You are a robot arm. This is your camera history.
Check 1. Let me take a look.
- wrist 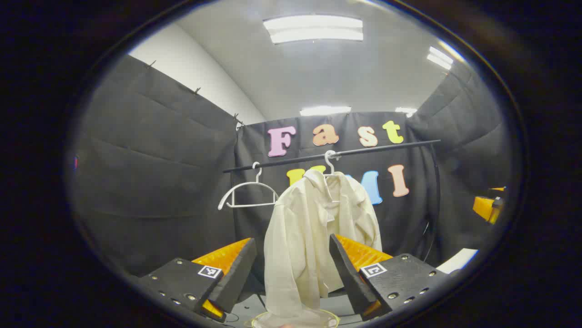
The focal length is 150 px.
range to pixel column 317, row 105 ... 3.00 metres
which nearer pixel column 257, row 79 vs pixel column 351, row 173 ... pixel column 351, row 173
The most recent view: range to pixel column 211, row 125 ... 1.14 metres
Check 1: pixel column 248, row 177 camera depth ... 1.29 metres
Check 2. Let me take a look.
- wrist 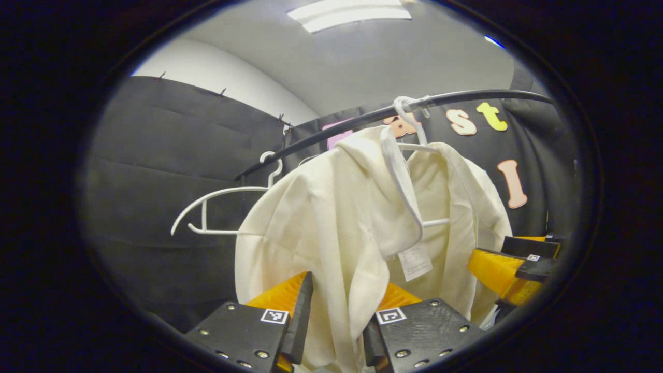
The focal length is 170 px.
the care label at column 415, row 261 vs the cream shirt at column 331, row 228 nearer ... the cream shirt
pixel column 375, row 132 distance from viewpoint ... 0.16 metres
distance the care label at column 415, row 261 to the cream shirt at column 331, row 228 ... 0.15 metres
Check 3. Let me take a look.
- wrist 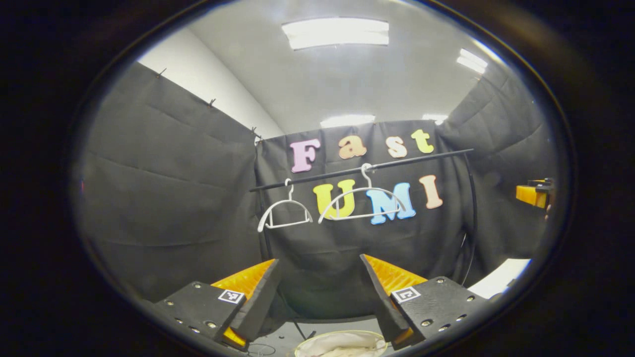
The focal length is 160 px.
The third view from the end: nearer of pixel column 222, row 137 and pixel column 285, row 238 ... pixel column 285, row 238
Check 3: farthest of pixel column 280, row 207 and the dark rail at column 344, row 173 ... pixel column 280, row 207
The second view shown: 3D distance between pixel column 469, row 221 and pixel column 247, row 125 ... 1.31 metres
